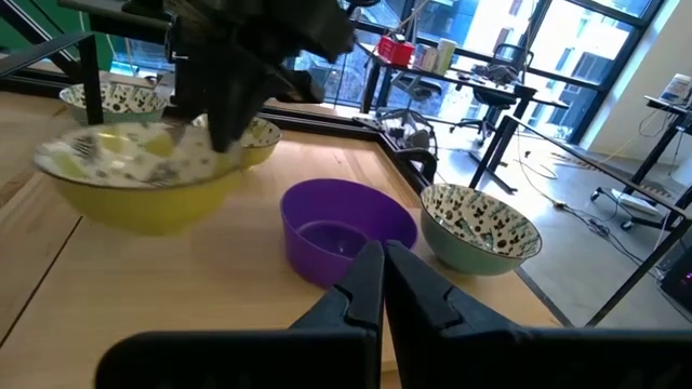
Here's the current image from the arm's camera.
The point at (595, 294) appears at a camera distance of 186 cm.
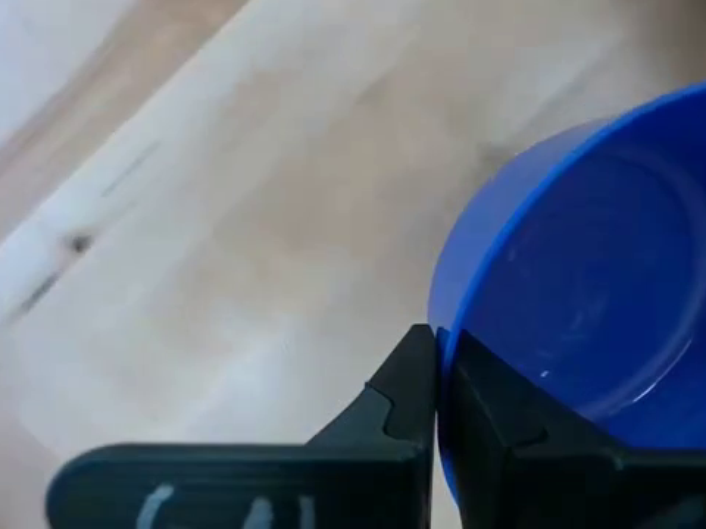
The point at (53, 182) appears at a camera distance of 18 cm.
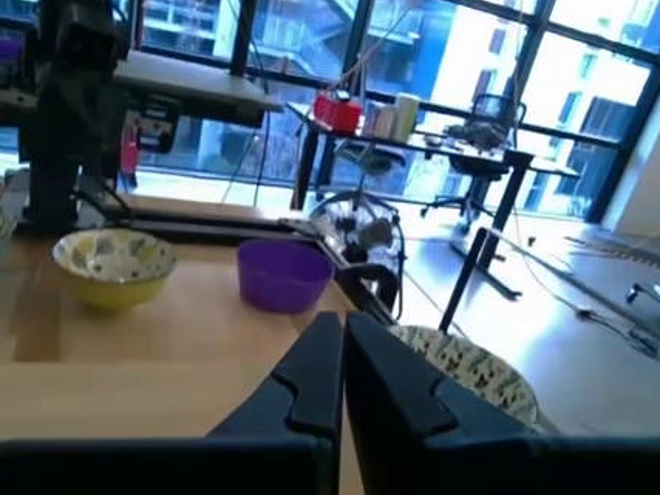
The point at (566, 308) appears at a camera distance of 294 cm.
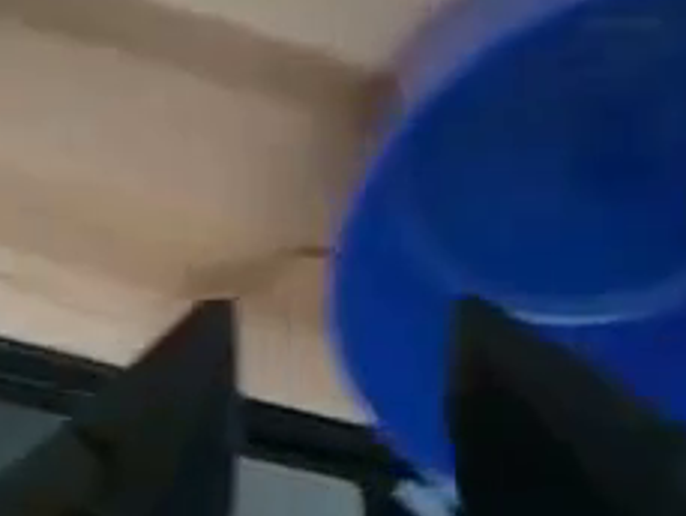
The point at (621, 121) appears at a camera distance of 15 cm.
